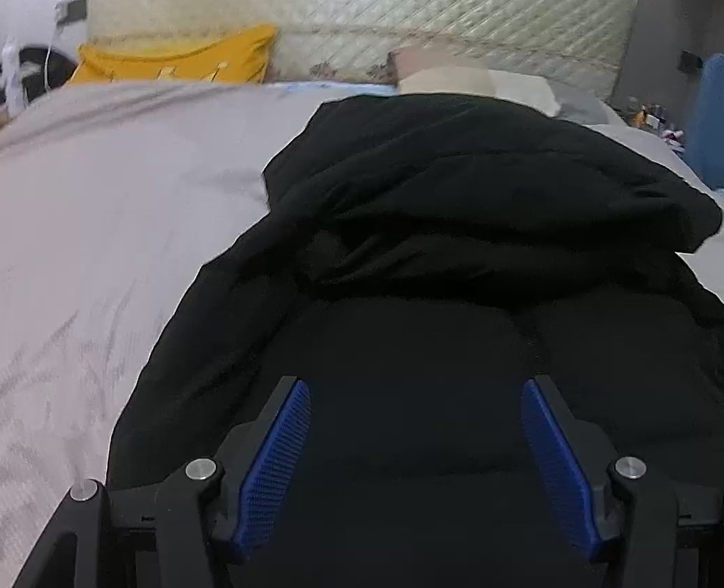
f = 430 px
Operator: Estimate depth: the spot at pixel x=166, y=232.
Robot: approx. 18.6 inches
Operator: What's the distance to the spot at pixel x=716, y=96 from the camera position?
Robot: approx. 30.2 inches
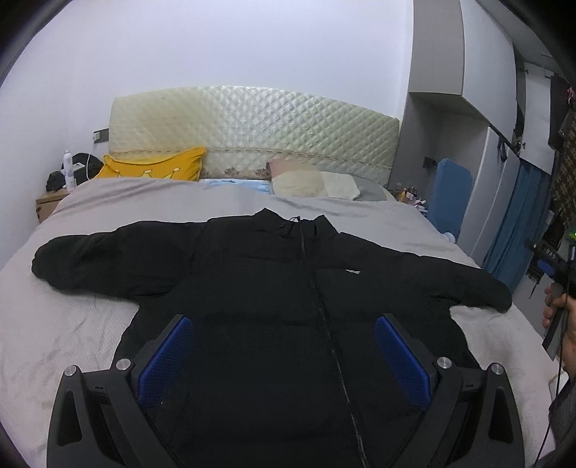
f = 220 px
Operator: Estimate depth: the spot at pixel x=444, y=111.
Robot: approx. 39.8 inches
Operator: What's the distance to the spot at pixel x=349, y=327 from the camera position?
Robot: approx. 11.8 inches
